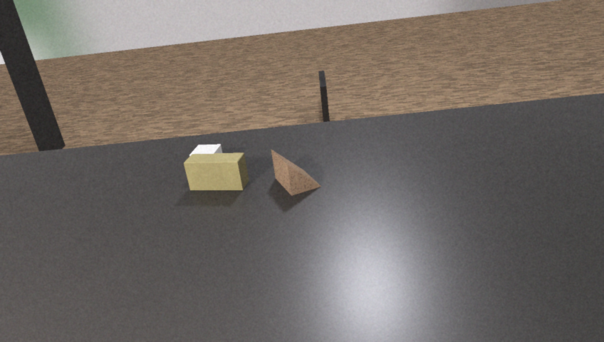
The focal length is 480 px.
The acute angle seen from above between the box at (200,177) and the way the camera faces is 75°.
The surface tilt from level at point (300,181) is 90°.
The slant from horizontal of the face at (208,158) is 1°.
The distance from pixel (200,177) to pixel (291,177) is 0.12 metres.
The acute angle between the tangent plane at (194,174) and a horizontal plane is 90°.
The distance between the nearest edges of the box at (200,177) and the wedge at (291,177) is 0.03 metres.
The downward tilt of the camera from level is 26°.
